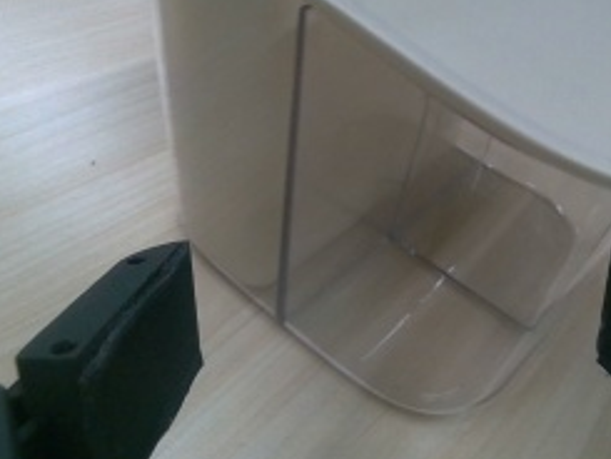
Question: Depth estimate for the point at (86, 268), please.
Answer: 20.7cm

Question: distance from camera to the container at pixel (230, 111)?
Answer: 14.9cm

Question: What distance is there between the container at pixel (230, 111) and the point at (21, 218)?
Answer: 12.0cm

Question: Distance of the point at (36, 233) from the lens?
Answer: 21.6cm

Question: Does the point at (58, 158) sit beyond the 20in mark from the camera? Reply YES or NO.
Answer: NO

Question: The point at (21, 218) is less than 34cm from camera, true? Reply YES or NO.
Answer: YES

